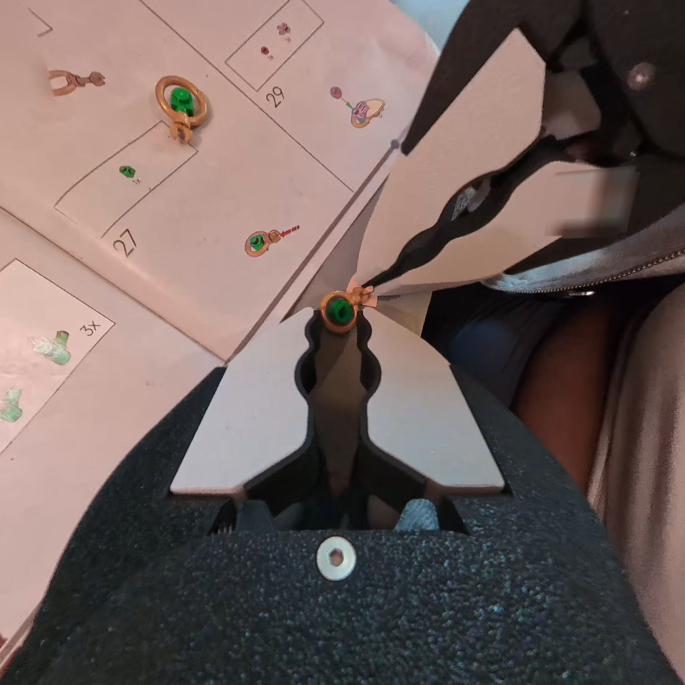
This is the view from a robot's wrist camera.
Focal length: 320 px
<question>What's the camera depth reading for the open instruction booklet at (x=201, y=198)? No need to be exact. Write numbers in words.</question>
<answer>one hundred thirty-two millimetres</answer>
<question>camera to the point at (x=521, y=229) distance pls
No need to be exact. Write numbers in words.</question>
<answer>one hundred seventeen millimetres</answer>
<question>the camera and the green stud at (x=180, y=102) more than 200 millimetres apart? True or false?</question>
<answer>false</answer>
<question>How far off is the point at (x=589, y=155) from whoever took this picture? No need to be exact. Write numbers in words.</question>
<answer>one hundred nine millimetres</answer>
